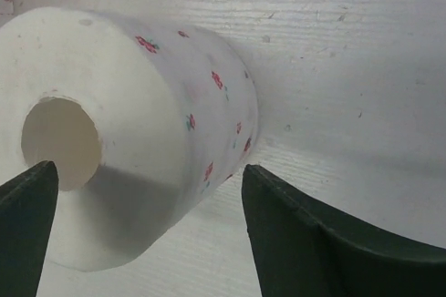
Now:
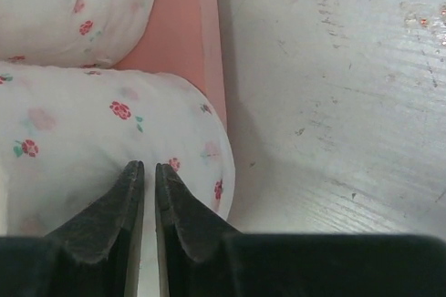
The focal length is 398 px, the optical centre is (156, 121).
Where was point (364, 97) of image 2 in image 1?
out of view
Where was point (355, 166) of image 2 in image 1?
out of view
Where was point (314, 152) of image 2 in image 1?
out of view
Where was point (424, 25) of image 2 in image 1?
out of view
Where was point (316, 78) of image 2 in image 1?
out of view
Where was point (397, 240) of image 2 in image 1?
on the gripper
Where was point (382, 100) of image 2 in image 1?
out of view
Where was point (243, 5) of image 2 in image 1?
out of view
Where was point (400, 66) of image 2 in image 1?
out of view
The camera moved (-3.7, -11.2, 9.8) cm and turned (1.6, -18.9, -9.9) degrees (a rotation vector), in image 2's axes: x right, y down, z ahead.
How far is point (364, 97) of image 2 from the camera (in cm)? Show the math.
In image 1: out of view, so can't triangulate
Estimated depth ≈ 17.6 cm
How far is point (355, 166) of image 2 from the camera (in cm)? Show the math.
In image 1: out of view, so can't triangulate
Estimated depth ≈ 18.0 cm
